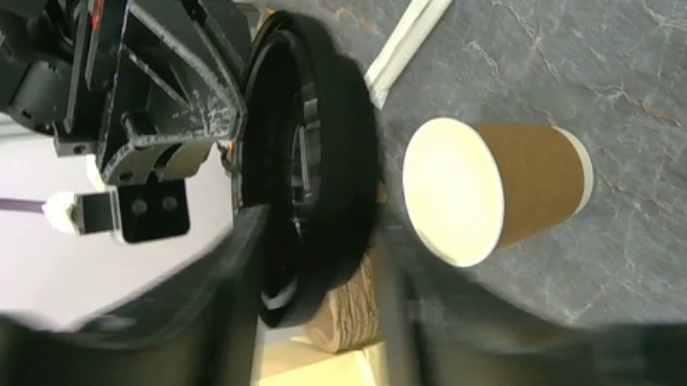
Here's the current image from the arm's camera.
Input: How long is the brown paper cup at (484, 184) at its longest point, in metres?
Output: 0.113m
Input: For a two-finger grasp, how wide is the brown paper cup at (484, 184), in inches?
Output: 2.8in
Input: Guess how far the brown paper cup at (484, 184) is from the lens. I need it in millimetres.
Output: 295mm
